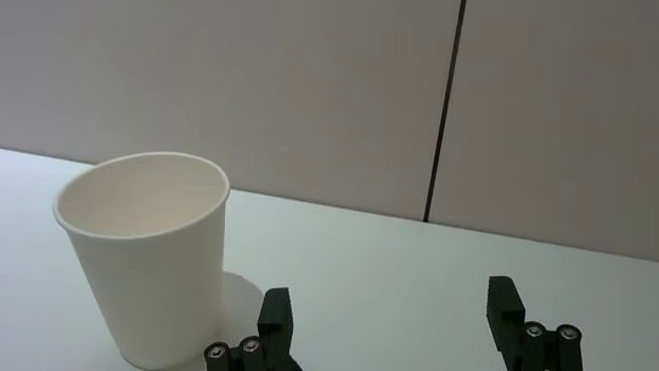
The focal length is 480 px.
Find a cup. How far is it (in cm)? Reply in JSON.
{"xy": [141, 217], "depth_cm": 30.4}
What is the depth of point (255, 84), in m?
0.420
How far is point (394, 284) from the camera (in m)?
0.383
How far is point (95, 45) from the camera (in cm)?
42.9
